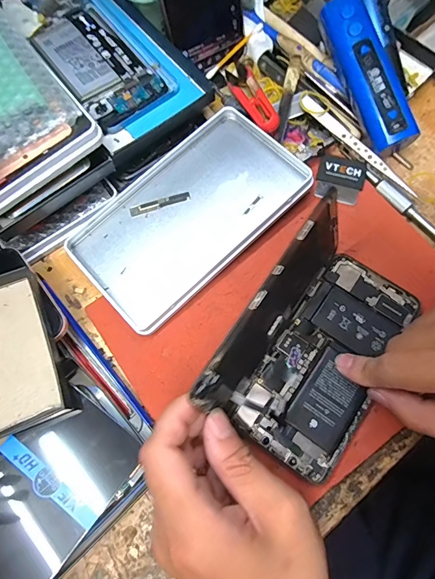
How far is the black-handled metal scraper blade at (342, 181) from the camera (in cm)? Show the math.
Opposite edges: (316, 174), (363, 186)
Real size across the view ~ 4.2 cm
Size in the image = sqrt((363 - 316)**2 + (186 - 174)**2) = 49 px
Focal length ~ 380 px
Depth = focal length * real size / size in the image = 380 * 4.2 / 49 = 32.6 cm
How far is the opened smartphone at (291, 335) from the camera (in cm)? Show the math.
Opposite edges: (336, 191), (195, 403)
Real size across the view ~ 16.2 cm
Size in the image = sqrt((336 - 195)**2 + (403 - 191)**2) = 255 px
Depth = focal length * real size / size in the image = 380 * 16.2 / 255 = 24.1 cm
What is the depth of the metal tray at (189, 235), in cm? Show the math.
Opposite edges: (101, 293), (274, 140)
Real size across the view ~ 18.5 cm
Size in the image = sqrt((274 - 101)**2 + (293 - 140)**2) = 231 px
Depth = focal length * real size / size in the image = 380 * 18.5 / 231 = 30.4 cm
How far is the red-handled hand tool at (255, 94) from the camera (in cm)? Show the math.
Opposite edges: (235, 64), (275, 131)
Real size across the view ~ 7.0 cm
Size in the image = sqrt((275 - 235)**2 + (131 - 64)**2) = 78 px
Depth = focal length * real size / size in the image = 380 * 7.0 / 78 = 34.1 cm
